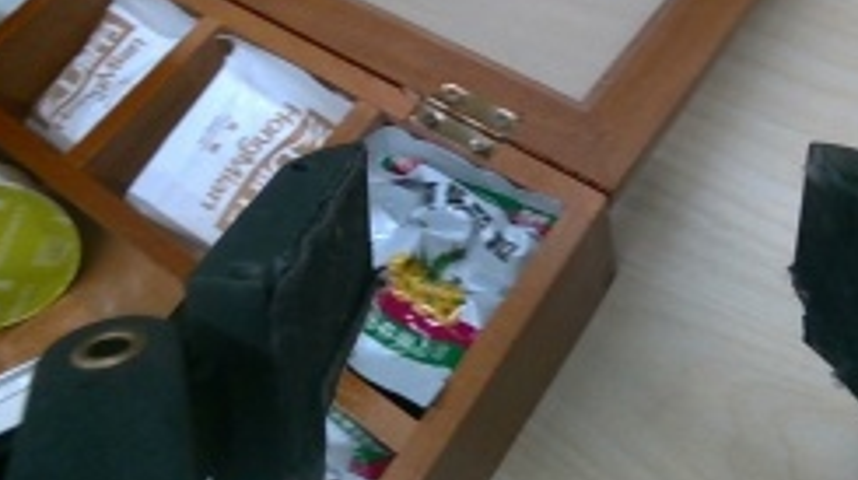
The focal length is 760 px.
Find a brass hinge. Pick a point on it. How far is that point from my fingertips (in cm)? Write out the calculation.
Where the fingertips would meet: pixel (580, 201), depth ≈ 11.2 cm
Brass hinge: pixel (457, 113), depth ≈ 19.1 cm
Forward = object depth - fingertip depth = 19.1 - 11.2 = 7.9 cm
Right of the fingertips ≈ -2.4 cm
Down from the fingertips ≈ -1.6 cm
Straight-line distance = √(forward² + right² + down²) = √(7.9² + (-2.4)² + (-1.6)²) = 8.4 cm
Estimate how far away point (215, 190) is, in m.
0.205
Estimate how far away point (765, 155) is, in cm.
22.9
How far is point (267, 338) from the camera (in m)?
0.069
